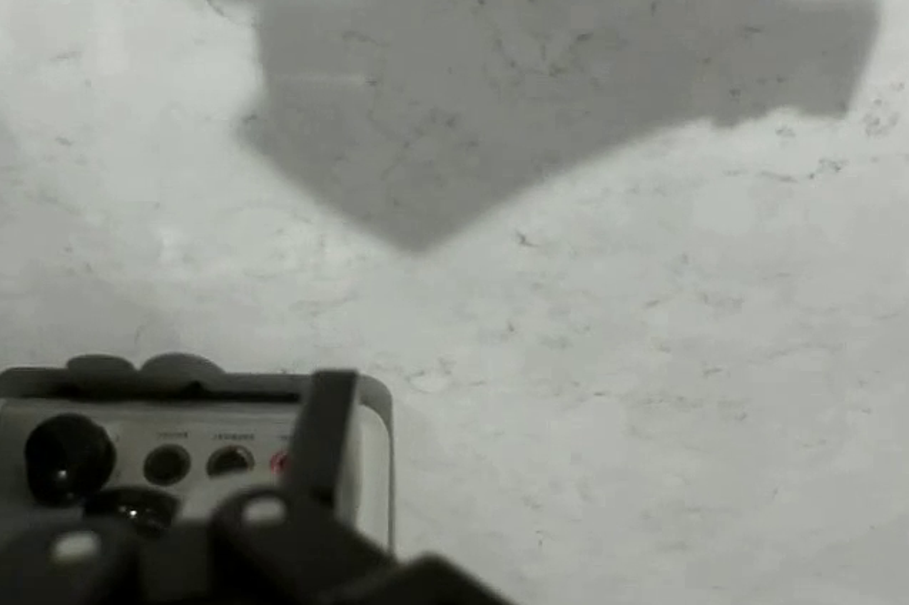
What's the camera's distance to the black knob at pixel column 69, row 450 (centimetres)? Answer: roughly 35.5 cm
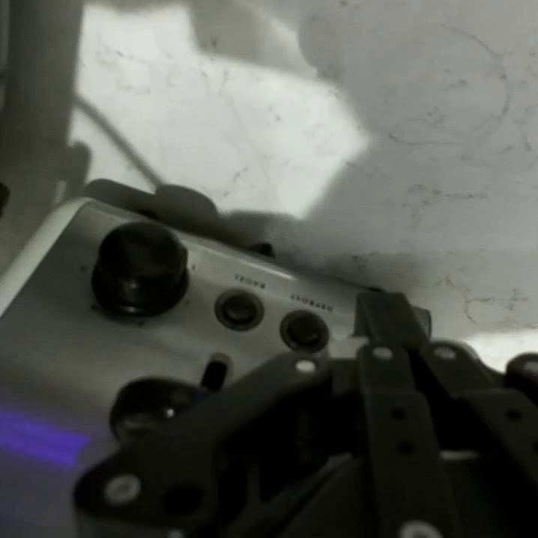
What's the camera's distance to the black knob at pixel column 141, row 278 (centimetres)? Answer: roughly 16.3 cm
